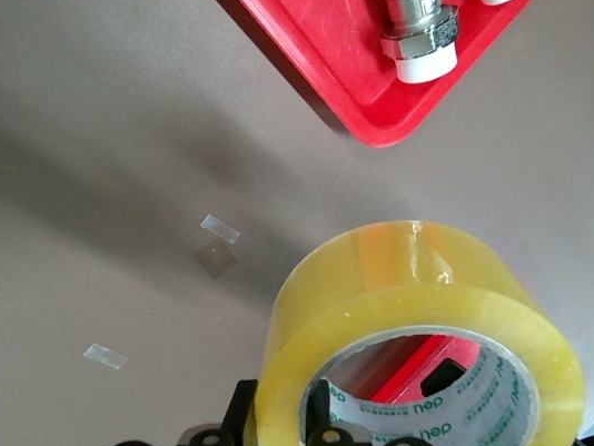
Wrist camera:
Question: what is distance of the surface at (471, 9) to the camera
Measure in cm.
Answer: approx. 31.1 cm

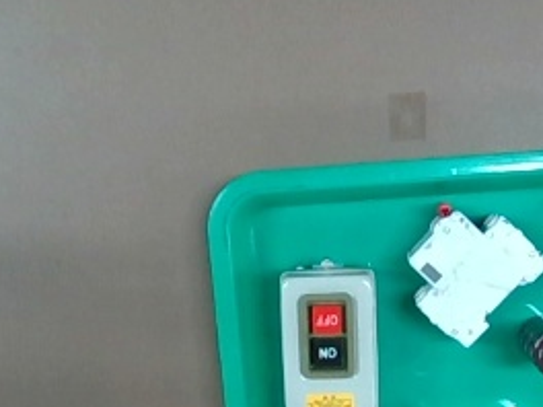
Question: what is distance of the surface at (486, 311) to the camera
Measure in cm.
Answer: approx. 48.4 cm

